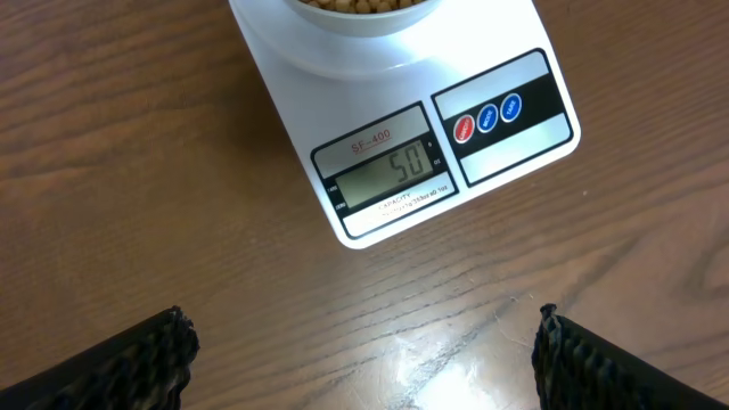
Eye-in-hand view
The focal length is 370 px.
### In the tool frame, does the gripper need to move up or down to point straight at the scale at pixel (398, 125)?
Up

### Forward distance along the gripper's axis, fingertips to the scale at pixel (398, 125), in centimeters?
Approximately 13.0 cm

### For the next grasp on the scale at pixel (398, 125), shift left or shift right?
Right

